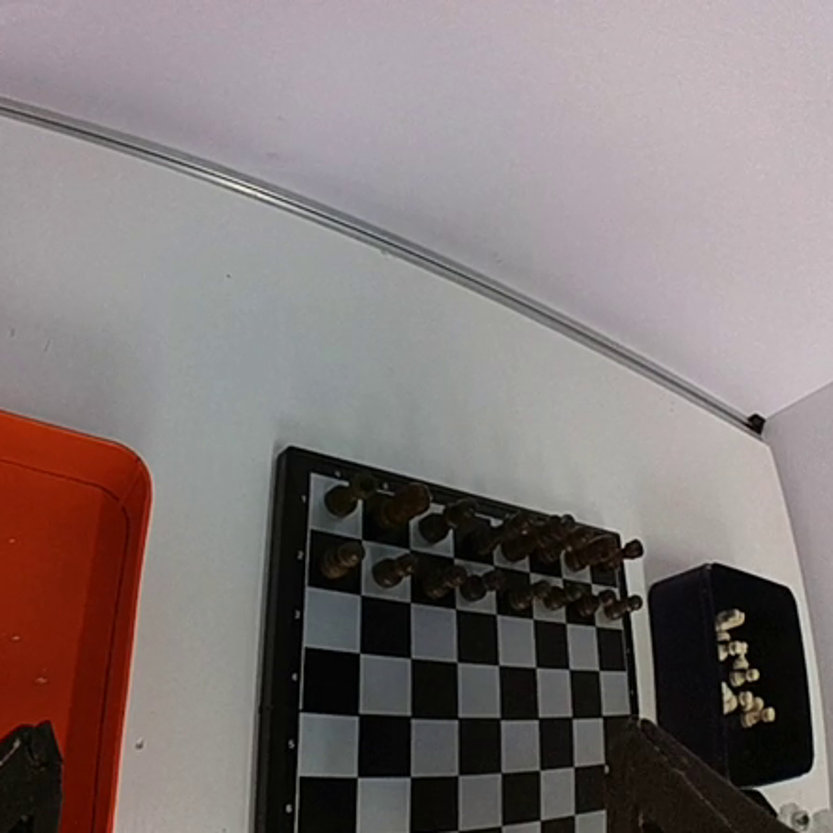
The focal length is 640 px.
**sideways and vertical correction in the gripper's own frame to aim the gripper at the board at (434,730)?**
5.3 cm to the right, 18.8 cm down

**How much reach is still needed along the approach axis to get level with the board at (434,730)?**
15.9 cm

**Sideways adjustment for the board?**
5.3 cm to the right

